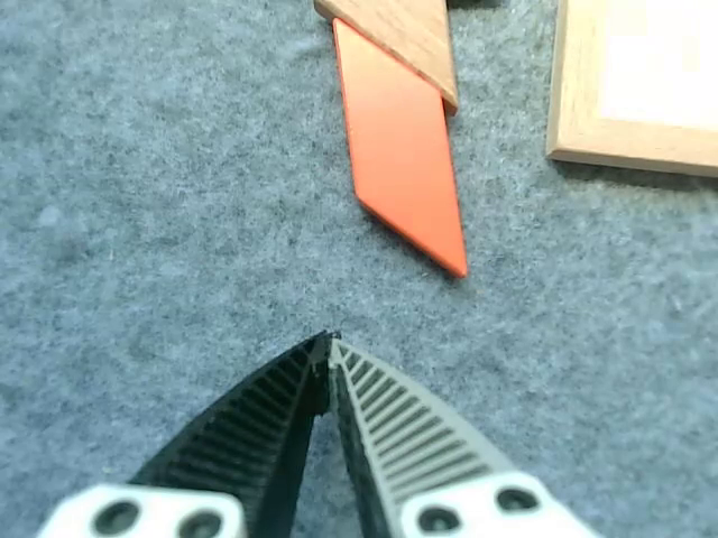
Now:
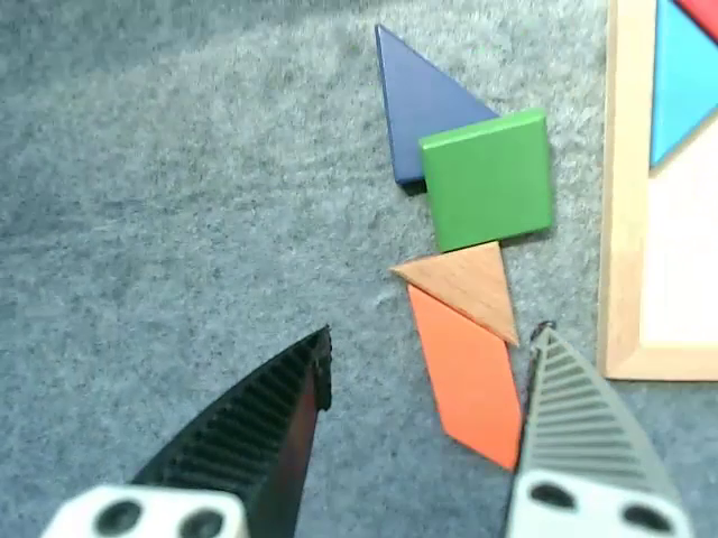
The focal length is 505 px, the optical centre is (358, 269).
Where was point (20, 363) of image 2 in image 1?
out of view
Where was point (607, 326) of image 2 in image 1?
[561, 93]
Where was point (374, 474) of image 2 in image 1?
[262, 267]
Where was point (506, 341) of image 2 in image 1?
[444, 97]
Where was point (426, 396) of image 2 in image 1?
[343, 173]
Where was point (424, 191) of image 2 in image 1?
out of view
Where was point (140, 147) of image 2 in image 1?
out of view
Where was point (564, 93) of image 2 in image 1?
out of view
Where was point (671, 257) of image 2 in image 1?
[633, 32]
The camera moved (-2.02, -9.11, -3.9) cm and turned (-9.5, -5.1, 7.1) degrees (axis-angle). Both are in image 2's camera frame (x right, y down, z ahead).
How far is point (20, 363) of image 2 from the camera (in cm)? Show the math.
In image 1: out of view, so can't triangulate
Estimated depth: about 18.5 cm
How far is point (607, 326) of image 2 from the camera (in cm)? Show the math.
In image 1: (561, 93)
Lens distortion: small
Corrected for the turn = (561, 93) rotated by (9.5, 5.1, -7.1) degrees = (603, -48)
Disparity in y = -48 - 326 = -374 px
Pixels from centre = -48 - 269 = -317 px
Depth = (focal length * move down - pixels from centre * move ahead) / disparity = (505 * (-9.11) - (-317) * (-3.9)) / (-374) = (-4600.55 - 1236.3) / (-374) = -5836.85 / (-374) = 15.6 cm
